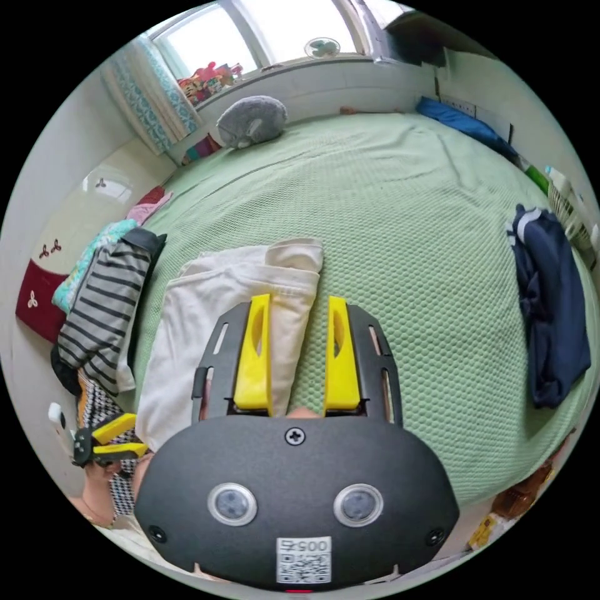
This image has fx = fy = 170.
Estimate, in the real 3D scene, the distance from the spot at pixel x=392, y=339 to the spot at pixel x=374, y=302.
4.6 cm.
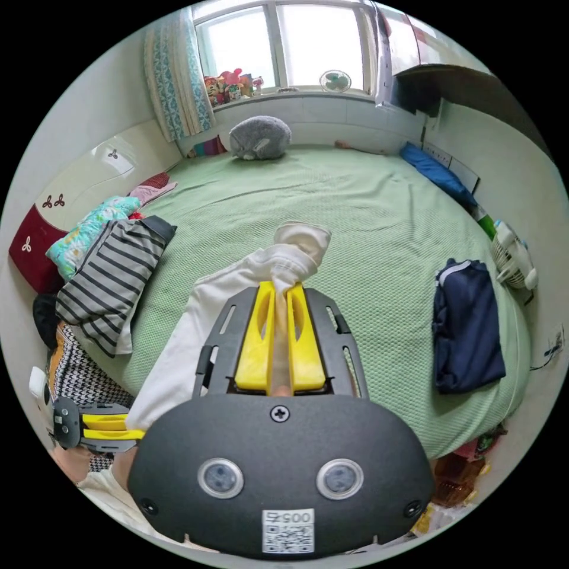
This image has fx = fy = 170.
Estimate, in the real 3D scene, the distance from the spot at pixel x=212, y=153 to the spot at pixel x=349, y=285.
184.7 cm.
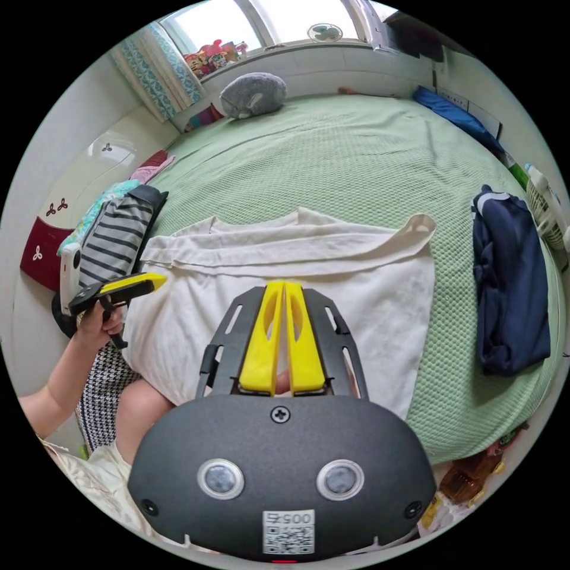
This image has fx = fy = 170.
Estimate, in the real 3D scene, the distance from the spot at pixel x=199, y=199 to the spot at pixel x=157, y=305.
30.3 cm.
